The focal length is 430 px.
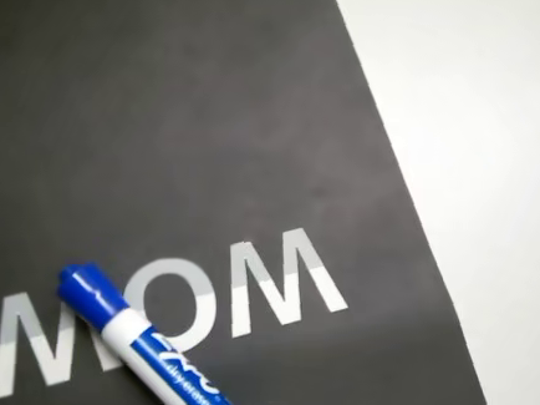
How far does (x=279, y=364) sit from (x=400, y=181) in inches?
3.80

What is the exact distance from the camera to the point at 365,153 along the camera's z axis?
20.1 centimetres

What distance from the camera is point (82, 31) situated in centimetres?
20.0

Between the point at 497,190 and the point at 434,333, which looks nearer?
the point at 434,333

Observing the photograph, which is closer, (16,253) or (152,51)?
(16,253)

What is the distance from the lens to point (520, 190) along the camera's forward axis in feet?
0.678

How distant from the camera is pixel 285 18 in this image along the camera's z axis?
216mm

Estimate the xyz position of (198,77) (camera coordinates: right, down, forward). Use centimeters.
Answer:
(-3.3, -5.7, 20.1)

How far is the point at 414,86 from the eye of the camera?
21.5 cm

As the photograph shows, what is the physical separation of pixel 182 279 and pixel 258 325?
3.7 centimetres

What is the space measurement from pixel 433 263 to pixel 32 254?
6.64 inches

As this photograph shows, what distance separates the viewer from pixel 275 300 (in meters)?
0.178

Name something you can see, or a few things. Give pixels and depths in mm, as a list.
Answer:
- blue marker [171,374]: 149 mm

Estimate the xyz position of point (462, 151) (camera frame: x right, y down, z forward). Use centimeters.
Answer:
(8.8, -2.3, 20.8)

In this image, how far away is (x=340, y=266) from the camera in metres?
0.185

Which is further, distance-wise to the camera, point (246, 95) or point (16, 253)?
point (246, 95)

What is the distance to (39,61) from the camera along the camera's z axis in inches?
7.62

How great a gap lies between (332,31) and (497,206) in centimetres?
11.1
